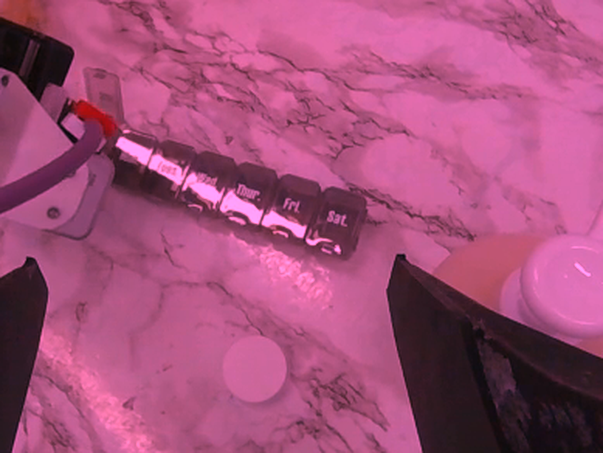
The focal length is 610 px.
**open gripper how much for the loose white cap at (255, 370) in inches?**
1.5

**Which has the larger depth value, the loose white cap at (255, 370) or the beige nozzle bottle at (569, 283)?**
loose white cap

